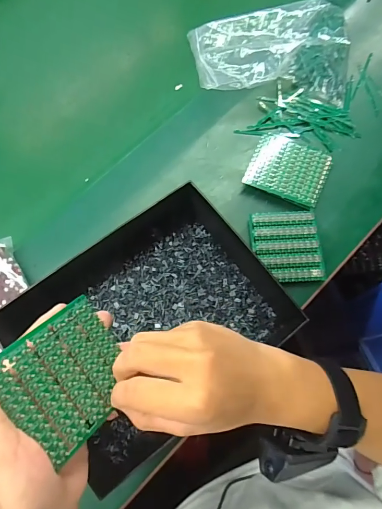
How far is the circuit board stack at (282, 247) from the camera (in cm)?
42.7
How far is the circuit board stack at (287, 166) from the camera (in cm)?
46.1
